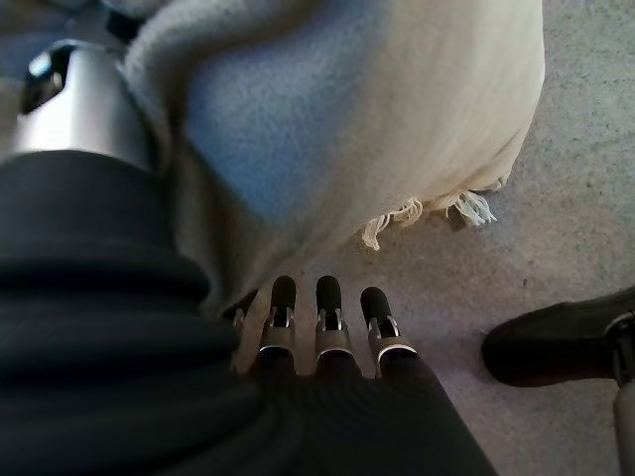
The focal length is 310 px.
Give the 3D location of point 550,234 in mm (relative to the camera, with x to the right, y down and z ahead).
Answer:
(267, 17, 329)

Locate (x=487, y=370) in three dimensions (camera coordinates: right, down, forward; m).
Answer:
(0.217, 0.172, 0.353)

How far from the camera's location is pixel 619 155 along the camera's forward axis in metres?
0.302

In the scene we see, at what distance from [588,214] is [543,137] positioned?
0.089 meters

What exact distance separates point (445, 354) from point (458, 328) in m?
0.034

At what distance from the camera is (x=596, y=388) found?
1.063ft

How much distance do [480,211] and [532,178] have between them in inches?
2.28

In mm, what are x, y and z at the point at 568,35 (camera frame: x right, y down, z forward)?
(270, -180, 310)

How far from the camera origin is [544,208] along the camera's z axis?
0.329 metres

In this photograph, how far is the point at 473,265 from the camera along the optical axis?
358 millimetres

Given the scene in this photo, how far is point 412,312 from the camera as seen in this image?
15.08 inches

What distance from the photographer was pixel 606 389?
321 millimetres

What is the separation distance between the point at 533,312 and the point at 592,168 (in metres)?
0.156

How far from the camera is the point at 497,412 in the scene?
1.168 feet

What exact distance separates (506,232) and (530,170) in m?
0.069

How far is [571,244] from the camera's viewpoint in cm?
32.2

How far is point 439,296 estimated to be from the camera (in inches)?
14.72

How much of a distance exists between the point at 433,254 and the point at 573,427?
0.229m
